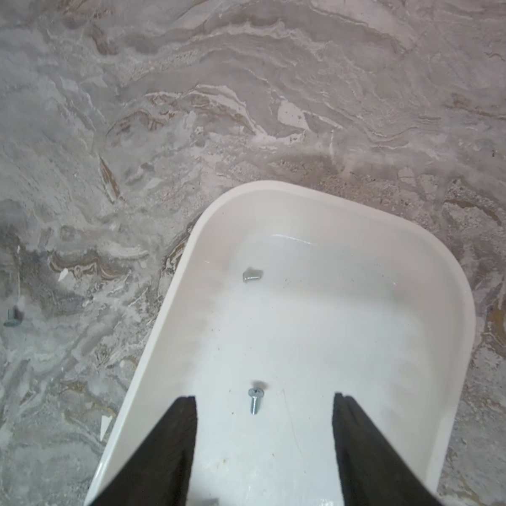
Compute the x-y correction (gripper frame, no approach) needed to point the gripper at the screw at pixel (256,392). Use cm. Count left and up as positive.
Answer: [0.9, -9.7]
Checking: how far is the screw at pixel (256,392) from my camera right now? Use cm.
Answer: 21.2
